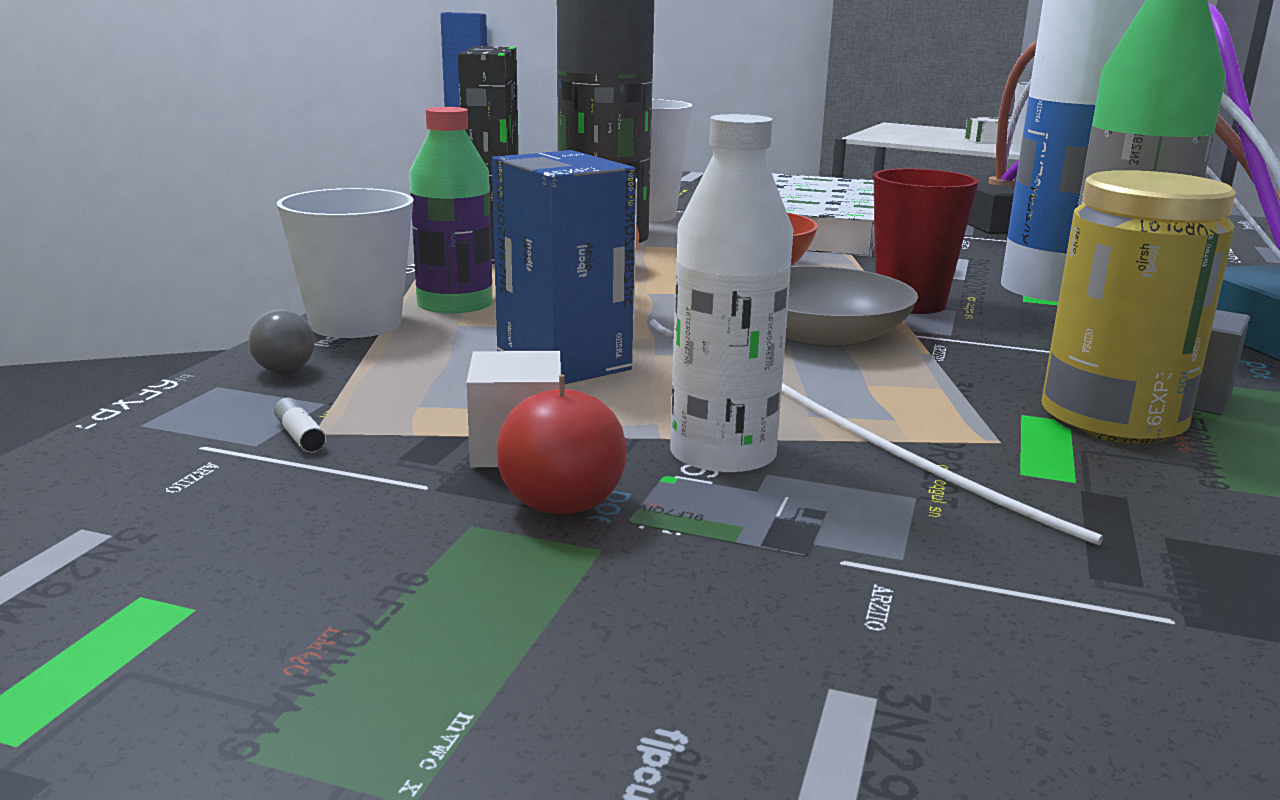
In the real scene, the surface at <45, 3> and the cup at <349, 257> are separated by 105.4 inches, point to point.
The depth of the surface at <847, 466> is 22.7 inches.
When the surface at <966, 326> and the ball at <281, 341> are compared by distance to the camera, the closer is the ball at <281, 341>.
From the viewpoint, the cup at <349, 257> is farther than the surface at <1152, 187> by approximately 5.8 inches.
